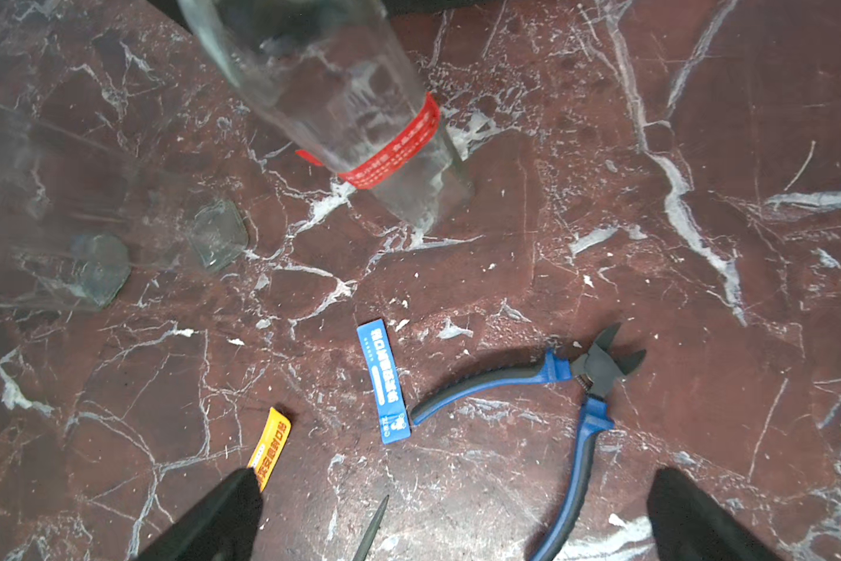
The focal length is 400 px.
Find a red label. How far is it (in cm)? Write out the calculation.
Position in the image: (398, 148)
Edges: (353, 185), (439, 108)
Size in pixels = √((439 - 353)² + (185 - 108)²) = 115 px
Actual size ≈ 5.2 cm
Distance = focal length · actual size / size in pixels = 400 · 5.2 / 115 = 18.1 cm
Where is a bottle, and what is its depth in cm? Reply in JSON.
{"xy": [313, 54], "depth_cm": 12.3}
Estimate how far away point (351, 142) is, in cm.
15.9
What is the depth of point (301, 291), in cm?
31.9
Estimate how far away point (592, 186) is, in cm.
27.8
